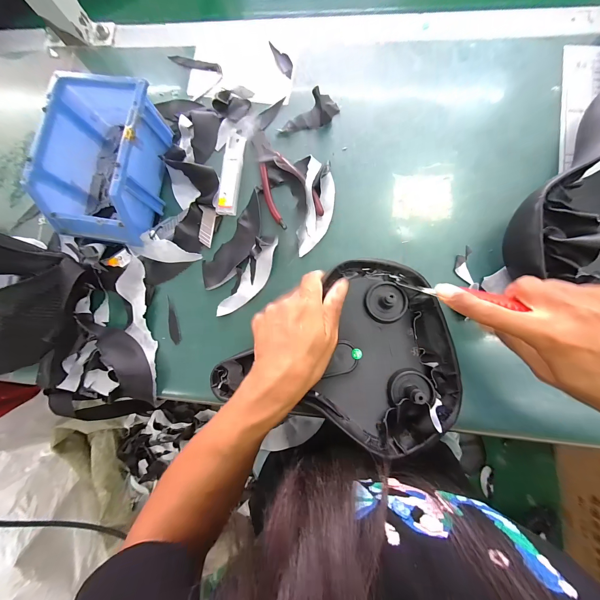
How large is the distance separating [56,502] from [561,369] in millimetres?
1003

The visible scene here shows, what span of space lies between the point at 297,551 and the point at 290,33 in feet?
1.831

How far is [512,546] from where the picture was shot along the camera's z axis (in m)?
0.143

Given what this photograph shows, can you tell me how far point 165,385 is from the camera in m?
0.324

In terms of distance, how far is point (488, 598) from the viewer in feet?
0.407

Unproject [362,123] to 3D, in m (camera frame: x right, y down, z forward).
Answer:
(0.083, -0.234, 0.342)

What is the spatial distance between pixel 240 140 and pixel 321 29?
0.199 metres

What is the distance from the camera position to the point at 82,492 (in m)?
0.739

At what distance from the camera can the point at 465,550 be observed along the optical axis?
0.140 m

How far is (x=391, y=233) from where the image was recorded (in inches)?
12.71

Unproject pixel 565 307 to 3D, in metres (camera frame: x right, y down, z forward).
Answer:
(0.179, 0.005, 0.173)

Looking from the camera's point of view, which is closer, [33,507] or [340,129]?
[340,129]

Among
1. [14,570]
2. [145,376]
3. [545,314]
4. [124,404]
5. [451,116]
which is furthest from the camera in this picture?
[14,570]

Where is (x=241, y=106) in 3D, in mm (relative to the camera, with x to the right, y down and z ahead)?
(-80, -264, 351)

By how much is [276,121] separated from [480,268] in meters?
0.321

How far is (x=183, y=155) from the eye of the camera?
335 millimetres

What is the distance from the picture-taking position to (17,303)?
306 mm

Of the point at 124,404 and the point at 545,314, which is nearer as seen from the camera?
the point at 545,314

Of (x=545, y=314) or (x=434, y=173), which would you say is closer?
(x=545, y=314)

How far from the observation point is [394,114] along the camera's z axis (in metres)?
0.339

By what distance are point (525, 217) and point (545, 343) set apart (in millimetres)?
151

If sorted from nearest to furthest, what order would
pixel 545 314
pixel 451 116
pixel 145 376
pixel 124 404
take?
1. pixel 545 314
2. pixel 145 376
3. pixel 451 116
4. pixel 124 404

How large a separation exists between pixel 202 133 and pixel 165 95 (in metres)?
0.096
